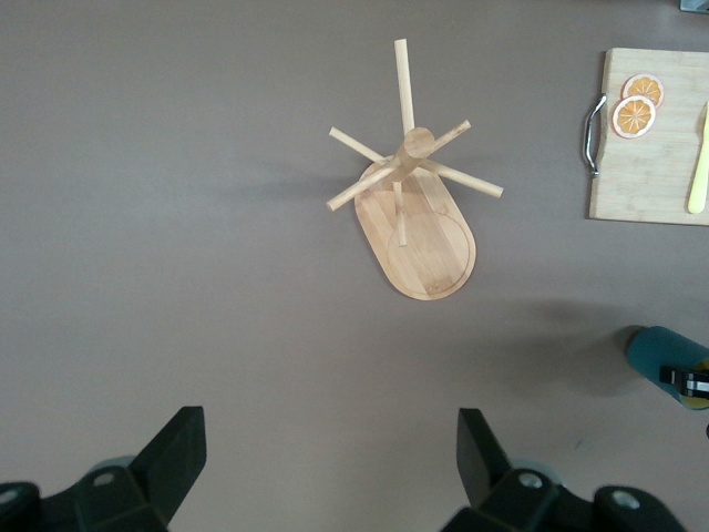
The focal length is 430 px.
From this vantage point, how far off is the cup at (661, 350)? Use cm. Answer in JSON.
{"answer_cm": 57.1}
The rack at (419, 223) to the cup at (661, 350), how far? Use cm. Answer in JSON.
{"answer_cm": 36.8}
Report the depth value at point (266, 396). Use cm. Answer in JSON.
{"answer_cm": 64.9}
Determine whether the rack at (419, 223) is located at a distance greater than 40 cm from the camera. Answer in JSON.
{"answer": true}
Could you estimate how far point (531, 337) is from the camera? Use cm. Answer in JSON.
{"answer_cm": 64.9}
